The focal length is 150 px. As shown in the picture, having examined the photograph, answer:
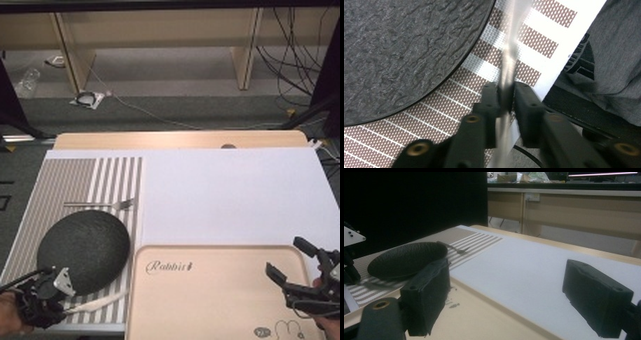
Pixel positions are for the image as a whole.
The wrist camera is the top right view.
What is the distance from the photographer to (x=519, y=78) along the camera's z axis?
9.7 cm

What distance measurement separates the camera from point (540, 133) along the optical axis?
2.85 inches

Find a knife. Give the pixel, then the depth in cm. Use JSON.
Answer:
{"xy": [509, 66], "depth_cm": 9.6}

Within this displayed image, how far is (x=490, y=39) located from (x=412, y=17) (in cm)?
4.9

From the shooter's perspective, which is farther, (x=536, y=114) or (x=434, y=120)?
(x=434, y=120)

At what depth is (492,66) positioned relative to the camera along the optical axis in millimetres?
104

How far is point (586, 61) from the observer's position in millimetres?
169

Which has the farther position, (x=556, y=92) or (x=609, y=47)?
(x=556, y=92)

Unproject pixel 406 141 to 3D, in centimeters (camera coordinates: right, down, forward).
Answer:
(-6.6, 4.4, 11.6)

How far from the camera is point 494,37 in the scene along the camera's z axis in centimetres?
10.5

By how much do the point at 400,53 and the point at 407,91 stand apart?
24 millimetres

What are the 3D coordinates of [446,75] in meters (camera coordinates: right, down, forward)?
(-0.026, -0.005, 0.086)

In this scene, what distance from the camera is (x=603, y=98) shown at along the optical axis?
0.219 metres

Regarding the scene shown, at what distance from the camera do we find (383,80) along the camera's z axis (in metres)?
0.093

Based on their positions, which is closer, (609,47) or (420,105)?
(420,105)

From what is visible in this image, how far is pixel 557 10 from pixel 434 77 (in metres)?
0.091

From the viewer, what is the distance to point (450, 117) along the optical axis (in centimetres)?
11.3

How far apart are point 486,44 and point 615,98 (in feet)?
0.617
